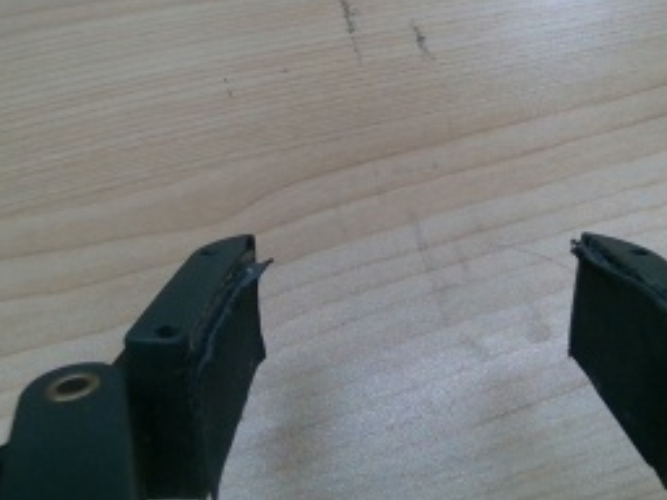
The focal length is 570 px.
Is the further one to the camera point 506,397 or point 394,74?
point 394,74

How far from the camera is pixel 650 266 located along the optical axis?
0.08m

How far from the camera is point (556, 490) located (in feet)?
0.39

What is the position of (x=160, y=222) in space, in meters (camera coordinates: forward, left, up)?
(0.158, 0.048, 0.008)

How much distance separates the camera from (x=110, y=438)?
0.190 ft

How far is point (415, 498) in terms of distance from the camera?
120 mm

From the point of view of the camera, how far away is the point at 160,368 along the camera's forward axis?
0.07m

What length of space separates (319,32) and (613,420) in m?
0.14

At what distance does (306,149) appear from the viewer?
6.50 inches

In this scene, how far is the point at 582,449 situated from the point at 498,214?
0.06 metres

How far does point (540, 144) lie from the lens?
0.523ft

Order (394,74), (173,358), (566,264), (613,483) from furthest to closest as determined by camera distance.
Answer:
1. (394,74)
2. (566,264)
3. (613,483)
4. (173,358)

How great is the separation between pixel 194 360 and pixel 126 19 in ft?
0.55

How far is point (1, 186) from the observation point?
16.8cm

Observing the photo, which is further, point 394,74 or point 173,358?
point 394,74

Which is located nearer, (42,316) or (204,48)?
(42,316)

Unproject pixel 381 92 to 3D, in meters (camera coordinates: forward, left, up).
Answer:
(0.173, -0.015, 0.048)

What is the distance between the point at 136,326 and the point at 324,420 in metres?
0.07

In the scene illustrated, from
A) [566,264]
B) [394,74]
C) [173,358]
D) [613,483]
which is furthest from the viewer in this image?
[394,74]

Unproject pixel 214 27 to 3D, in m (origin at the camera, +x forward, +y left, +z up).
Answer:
(0.192, 0.040, 0.076)

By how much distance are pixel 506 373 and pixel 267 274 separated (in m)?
0.06

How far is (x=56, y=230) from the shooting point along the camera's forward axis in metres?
0.16
